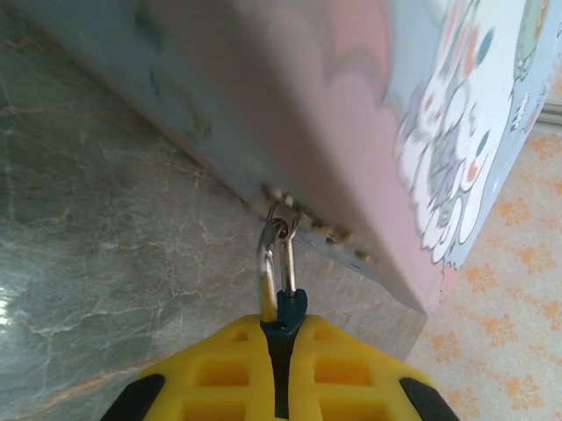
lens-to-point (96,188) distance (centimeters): 10.2
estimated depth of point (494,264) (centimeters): 63.3
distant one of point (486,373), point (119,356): point (486,373)
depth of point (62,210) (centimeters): 9.8
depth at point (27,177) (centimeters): 8.8
